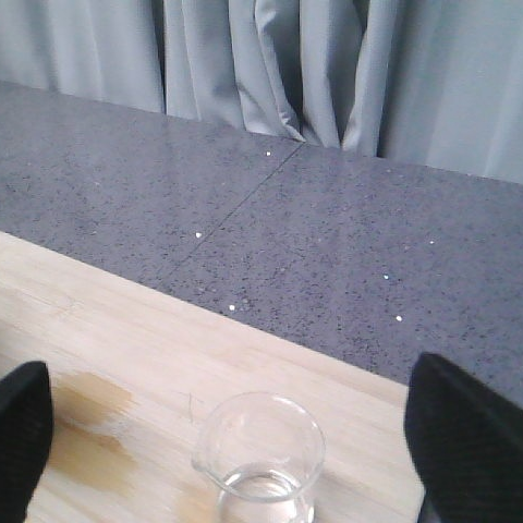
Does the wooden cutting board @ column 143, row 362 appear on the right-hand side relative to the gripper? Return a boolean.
false
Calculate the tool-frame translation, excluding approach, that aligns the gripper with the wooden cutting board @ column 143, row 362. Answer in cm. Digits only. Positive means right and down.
(-5.5, 10.9)
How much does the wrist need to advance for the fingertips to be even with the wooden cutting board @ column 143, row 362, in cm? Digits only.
18.6
